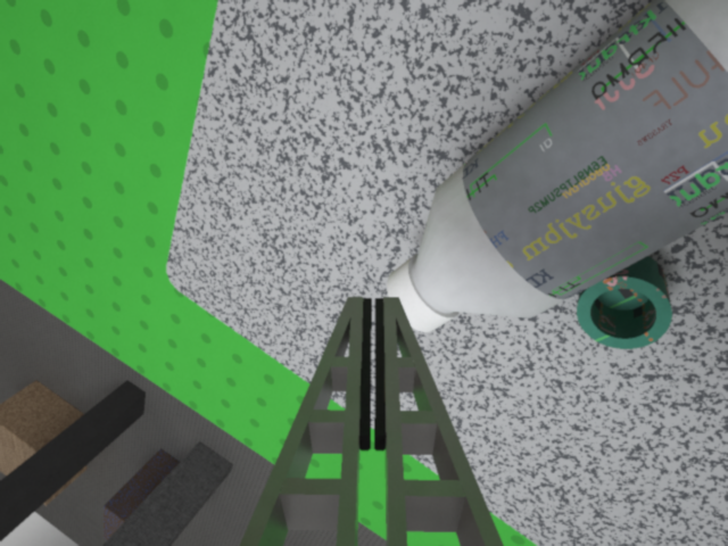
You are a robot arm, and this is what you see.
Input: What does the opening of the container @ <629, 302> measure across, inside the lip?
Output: 21 mm
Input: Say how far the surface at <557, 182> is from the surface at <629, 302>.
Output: 89 mm
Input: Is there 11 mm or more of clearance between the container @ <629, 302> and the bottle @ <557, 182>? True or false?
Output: false
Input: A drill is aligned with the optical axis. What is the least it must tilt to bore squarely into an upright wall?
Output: 52 deg
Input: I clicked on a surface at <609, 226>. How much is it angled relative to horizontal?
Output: 15 deg
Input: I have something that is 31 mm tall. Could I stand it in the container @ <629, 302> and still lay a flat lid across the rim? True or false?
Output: false
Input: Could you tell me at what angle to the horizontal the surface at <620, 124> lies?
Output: 27 deg
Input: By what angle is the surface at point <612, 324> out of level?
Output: 89 deg
